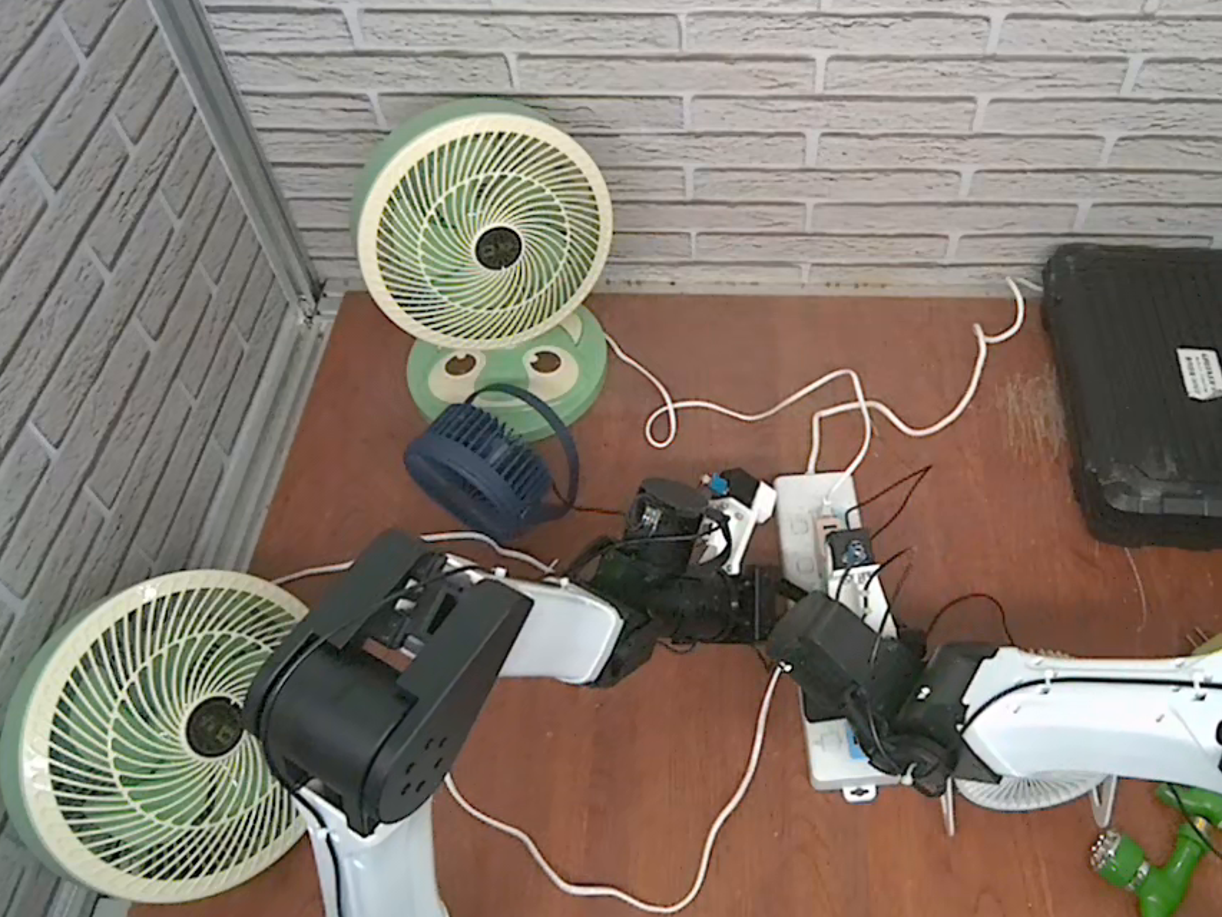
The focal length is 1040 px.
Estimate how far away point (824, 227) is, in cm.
119.0
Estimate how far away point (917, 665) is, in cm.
71.2
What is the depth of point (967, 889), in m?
0.82
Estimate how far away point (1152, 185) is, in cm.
115.6
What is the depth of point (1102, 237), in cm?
120.8
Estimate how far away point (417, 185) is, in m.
0.88
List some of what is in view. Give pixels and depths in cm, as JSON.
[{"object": "black tool case", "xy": [1205, 407], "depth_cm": 104.3}, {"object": "navy blue small fan", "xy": [477, 473], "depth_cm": 92.3}]
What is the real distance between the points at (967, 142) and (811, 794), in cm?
67.6
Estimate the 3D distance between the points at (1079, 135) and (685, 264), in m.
0.46
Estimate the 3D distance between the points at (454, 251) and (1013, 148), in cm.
59.5
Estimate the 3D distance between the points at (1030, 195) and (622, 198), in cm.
45.8
